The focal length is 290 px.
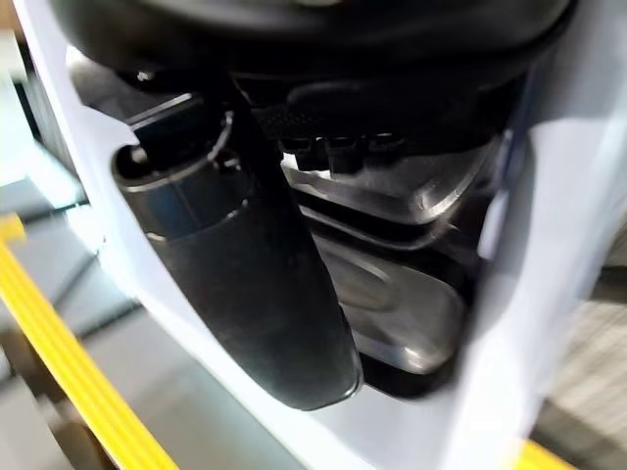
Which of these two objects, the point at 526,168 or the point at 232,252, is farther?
the point at 526,168

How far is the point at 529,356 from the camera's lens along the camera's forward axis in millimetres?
116

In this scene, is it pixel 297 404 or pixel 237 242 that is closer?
pixel 237 242

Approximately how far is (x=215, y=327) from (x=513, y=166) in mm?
101

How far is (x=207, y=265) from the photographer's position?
0.192ft

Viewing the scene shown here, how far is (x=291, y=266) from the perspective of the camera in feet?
0.213

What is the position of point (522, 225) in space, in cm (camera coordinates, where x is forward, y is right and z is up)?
(10.0, 7.1, 0.6)

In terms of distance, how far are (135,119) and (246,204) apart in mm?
23

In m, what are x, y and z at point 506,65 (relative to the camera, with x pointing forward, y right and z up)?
(0.051, 0.034, 0.031)

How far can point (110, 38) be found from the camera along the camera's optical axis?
0.043 meters

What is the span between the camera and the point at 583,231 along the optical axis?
85mm

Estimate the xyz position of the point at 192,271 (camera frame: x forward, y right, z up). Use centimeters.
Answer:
(5.8, -2.3, -0.5)

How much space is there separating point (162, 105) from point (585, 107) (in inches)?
3.85

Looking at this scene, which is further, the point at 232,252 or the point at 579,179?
the point at 579,179

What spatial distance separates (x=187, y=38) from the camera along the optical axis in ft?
0.143

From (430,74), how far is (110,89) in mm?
55

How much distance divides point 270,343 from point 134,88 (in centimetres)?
5.7

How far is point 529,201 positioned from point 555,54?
4.1 cm

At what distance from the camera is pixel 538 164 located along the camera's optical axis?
0.289ft

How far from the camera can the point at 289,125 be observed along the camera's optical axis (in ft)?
0.224

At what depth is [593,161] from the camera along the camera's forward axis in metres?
0.077
